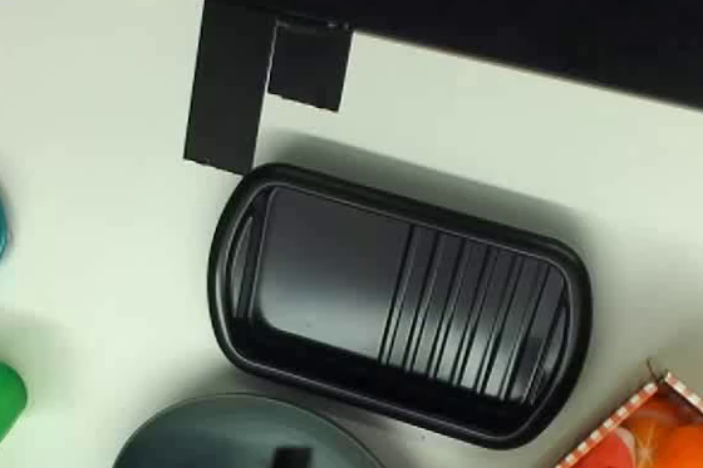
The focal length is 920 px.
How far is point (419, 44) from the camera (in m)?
0.580
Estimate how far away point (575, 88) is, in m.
0.561
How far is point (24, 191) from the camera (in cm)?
67.8
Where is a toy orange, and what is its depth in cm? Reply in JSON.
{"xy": [686, 456], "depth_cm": 53.9}
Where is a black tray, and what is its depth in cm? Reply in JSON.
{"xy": [402, 305], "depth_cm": 64.3}
